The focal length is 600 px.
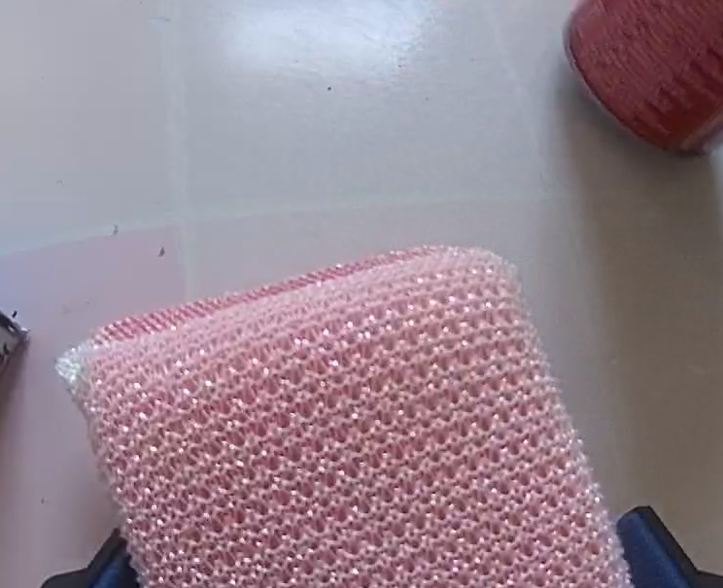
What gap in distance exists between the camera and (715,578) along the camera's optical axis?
7.4 centimetres

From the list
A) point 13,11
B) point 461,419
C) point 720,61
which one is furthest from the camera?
point 13,11

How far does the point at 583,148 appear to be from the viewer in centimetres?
16.0

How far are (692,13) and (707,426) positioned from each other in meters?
0.107

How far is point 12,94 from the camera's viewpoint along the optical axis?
5.23 inches

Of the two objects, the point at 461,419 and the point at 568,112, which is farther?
the point at 568,112

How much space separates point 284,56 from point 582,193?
88 mm

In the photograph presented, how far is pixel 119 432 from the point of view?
8.5 centimetres

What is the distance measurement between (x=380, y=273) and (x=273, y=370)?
0.080 ft

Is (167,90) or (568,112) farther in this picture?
(568,112)

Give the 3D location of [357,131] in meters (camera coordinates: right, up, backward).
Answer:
(-0.001, 0.041, -0.146)

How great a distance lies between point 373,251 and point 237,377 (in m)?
0.057

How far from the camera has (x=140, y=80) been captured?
0.461 ft

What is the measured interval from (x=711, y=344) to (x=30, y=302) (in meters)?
0.175

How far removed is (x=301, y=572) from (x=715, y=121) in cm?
15.2

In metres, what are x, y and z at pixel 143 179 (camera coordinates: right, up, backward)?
(-0.051, 0.028, -0.132)

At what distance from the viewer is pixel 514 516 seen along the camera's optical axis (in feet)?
0.280

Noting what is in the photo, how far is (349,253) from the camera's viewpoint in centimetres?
13.5

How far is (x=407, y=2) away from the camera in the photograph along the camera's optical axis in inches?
6.51

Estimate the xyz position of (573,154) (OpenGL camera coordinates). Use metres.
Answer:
(0.059, 0.040, -0.158)

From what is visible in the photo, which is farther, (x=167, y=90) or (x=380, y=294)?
(x=167, y=90)

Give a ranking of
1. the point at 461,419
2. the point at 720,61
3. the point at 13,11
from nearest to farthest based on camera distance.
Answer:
the point at 461,419 < the point at 720,61 < the point at 13,11

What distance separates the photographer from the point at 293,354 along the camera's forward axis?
0.297 ft
